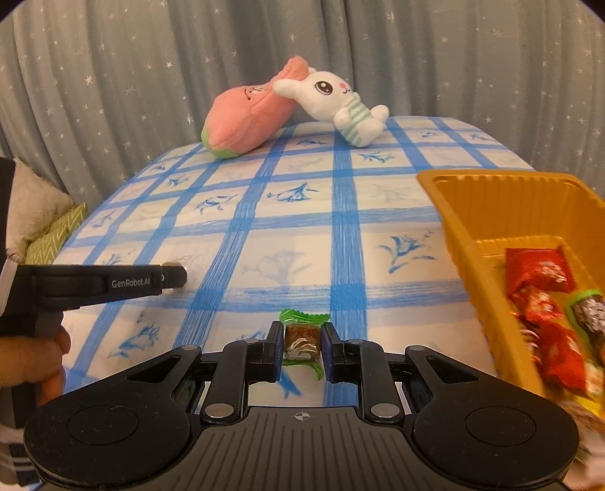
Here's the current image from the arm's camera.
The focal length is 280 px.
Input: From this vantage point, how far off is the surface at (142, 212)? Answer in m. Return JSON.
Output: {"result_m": 0.392}
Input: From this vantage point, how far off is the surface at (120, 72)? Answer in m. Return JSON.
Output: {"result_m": 0.559}
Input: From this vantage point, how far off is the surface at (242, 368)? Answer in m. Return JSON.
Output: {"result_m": 0.076}
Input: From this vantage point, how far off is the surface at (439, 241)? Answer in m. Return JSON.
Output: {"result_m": 0.245}
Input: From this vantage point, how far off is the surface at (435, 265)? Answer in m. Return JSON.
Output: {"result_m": 0.224}
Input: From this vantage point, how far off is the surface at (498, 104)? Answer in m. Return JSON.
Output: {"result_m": 0.534}
